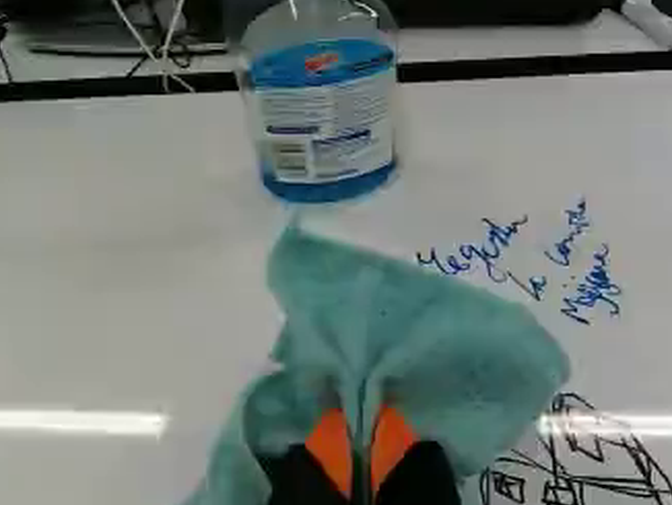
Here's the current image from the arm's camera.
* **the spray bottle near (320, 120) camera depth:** 36.0cm
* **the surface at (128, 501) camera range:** 25.4cm
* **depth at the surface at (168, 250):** 38.7cm
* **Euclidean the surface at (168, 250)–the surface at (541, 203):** 29.1cm
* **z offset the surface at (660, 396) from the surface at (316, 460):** 13.6cm
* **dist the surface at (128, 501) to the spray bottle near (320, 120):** 26.8cm
